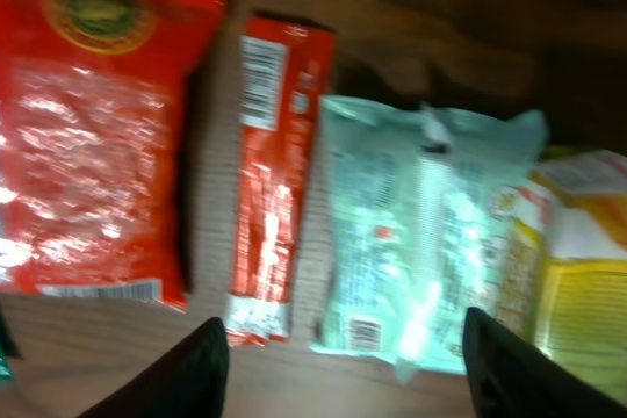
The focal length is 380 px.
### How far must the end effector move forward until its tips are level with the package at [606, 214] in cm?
2.7

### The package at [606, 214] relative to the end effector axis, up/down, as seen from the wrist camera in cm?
2.4 up

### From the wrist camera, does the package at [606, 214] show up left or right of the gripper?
right

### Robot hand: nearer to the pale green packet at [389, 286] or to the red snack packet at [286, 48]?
pale green packet

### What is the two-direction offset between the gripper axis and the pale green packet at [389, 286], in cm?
2.2 right, then 2.1 down

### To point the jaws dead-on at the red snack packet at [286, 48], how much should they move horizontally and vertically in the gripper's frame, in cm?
1.9 left, then 6.7 up

